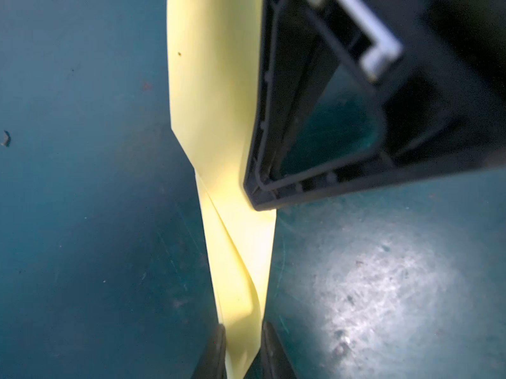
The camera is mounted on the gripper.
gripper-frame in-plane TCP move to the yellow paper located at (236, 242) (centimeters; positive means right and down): (-0.2, -2.3)
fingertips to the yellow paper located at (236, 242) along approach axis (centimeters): 2.1
